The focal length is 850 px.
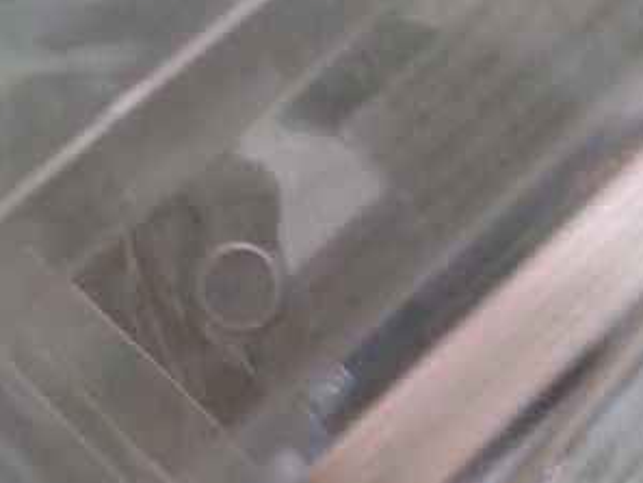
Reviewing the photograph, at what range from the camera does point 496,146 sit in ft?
0.41

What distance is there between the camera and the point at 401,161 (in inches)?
4.80

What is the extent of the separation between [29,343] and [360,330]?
0.148 ft

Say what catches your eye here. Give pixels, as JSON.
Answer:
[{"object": "clear plastic tray", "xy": [247, 280]}]

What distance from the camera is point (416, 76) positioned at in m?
0.12

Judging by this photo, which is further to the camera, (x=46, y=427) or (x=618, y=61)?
(x=618, y=61)

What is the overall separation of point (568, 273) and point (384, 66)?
0.135 feet

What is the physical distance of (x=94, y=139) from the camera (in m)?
0.11

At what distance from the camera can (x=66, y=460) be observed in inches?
4.32

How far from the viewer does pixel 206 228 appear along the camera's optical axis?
11.5 centimetres

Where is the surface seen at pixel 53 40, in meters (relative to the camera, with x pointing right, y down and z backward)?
(-0.034, -0.025, -0.111)

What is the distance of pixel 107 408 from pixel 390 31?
65 mm

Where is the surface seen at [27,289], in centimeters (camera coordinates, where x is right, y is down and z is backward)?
(-3.8, 0.6, -10.9)

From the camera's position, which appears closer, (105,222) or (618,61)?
(105,222)

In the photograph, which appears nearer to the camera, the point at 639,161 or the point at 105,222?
the point at 105,222

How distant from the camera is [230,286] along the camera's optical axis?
116 mm

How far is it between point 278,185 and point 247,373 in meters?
0.03

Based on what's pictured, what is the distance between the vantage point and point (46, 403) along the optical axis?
109 millimetres
